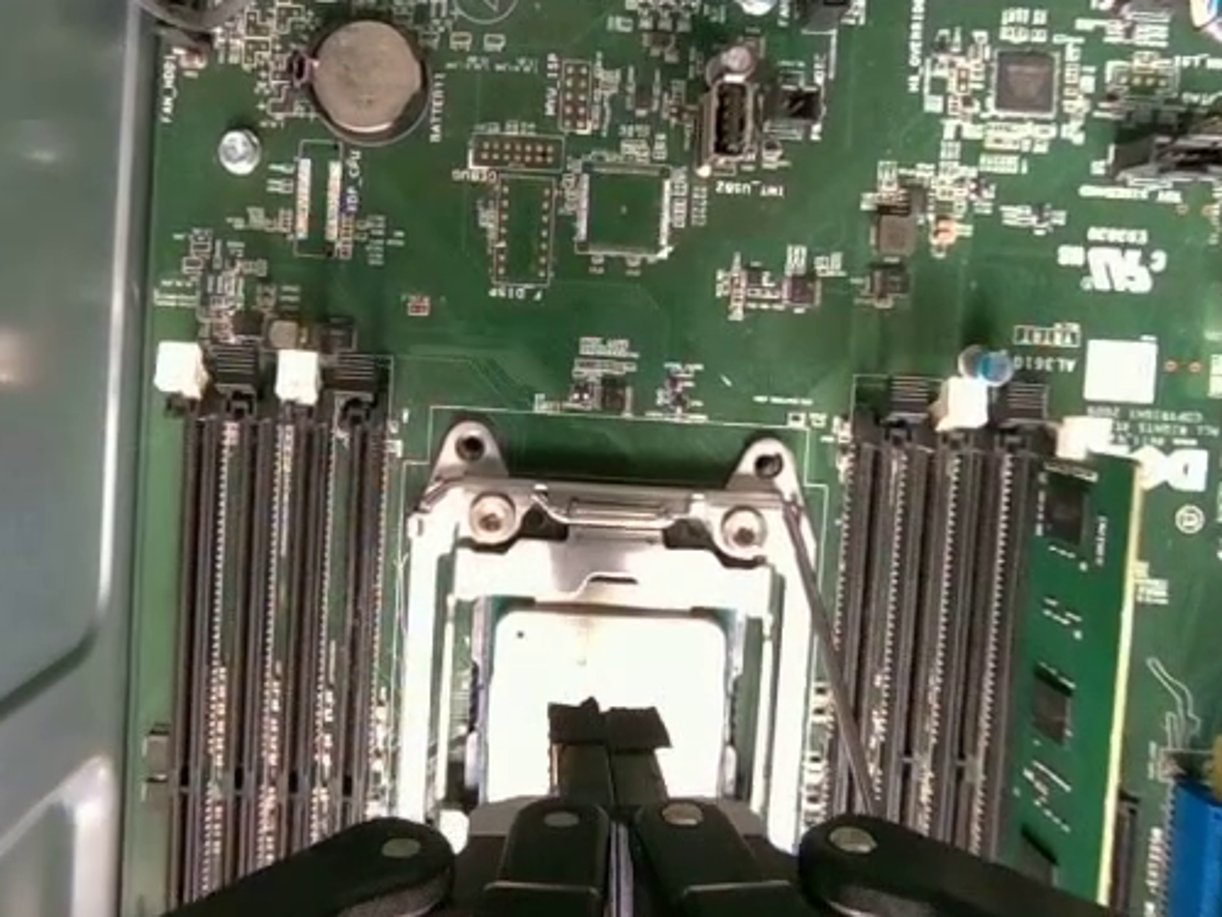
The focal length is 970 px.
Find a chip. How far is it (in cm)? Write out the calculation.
Position in the image: (1022, 74)
Endpoints: (996, 80), (1057, 85)
Size in the image = sqrt((1057 - 996)^2 + (85 - 80)^2) = 61 px
True size: about 1.2 cm
Depth = focal length * true size / size in the image = 970 * 1.2 / 61 = 19.1 cm
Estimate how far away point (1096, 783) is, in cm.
15.4
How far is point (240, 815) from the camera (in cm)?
18.3
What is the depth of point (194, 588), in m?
0.180
